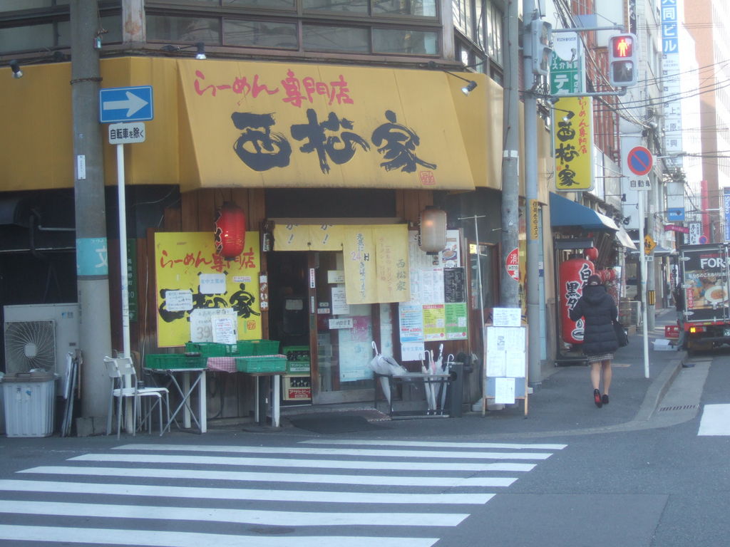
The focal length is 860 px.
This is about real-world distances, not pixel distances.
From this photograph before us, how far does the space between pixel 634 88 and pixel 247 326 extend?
31973 mm

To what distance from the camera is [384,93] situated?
12.2 m

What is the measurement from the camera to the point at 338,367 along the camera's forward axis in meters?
12.8

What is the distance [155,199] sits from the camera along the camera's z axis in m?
11.7

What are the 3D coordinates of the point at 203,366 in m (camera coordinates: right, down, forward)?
(-2.06, 1.19, 11.03)

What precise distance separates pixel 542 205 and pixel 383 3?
7.30 m

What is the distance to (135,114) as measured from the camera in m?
10.9

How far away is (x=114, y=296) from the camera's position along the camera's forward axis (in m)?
11.6

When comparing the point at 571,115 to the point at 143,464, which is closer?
the point at 143,464

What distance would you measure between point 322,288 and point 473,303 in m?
2.47

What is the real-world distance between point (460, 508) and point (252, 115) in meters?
6.34

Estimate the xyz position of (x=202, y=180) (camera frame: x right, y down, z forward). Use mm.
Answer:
(-2037, -1163, 10797)

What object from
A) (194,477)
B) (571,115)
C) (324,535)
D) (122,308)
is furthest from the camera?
(571,115)

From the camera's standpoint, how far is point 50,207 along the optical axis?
12.1 m

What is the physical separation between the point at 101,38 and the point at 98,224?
8.70 feet

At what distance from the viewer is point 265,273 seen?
12.1m

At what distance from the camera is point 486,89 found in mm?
13148

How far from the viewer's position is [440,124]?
1231 cm

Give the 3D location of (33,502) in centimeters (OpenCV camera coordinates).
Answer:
(-287, 198, 746)

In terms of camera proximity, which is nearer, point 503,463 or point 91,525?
point 91,525

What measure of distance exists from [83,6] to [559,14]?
14.6m

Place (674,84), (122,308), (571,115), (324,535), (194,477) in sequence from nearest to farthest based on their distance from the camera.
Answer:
(324,535), (194,477), (122,308), (571,115), (674,84)
